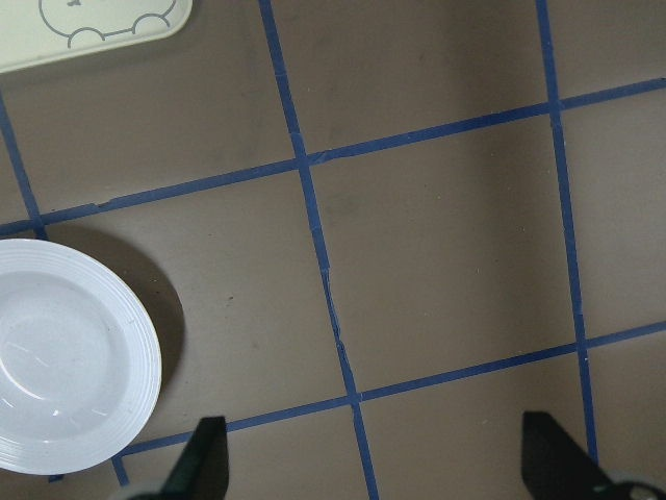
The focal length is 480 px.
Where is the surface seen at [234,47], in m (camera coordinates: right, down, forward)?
(-0.087, -0.175, 0.418)

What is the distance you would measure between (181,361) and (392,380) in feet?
0.683

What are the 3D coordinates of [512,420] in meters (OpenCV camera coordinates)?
(0.184, 0.176, 0.501)

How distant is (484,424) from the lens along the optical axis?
50.0 centimetres

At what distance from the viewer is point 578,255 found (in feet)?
1.549

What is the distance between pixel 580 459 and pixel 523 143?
383 millimetres

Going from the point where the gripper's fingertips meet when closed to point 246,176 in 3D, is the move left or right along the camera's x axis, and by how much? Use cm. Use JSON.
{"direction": "left", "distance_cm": 9.3}

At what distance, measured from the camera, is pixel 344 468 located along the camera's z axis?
0.500m

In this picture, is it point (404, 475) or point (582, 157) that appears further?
point (404, 475)

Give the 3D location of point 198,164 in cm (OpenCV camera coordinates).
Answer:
(-12.3, -7.7, 43.5)

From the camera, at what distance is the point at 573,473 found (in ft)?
0.374

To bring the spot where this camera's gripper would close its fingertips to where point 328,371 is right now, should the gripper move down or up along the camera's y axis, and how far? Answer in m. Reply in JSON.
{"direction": "down", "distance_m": 0.062}

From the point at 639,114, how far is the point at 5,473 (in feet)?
2.319

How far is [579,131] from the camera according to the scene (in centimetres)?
45.0

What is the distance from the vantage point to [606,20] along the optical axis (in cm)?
43.2

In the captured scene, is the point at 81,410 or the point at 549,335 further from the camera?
the point at 549,335

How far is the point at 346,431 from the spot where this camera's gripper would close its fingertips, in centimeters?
35.6

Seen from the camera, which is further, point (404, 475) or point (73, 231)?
point (404, 475)

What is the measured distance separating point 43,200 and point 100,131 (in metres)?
0.082

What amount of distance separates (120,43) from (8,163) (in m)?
0.145

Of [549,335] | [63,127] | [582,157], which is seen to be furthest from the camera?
[549,335]

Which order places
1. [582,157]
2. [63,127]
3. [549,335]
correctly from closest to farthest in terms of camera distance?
[63,127] → [582,157] → [549,335]

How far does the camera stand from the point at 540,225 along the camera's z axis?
18.28 inches

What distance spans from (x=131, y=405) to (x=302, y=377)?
15.8 cm

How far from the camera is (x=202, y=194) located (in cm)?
44.0

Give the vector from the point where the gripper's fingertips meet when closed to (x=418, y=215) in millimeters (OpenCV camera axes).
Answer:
(67, -91, 295)

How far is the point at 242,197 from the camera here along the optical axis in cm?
44.3
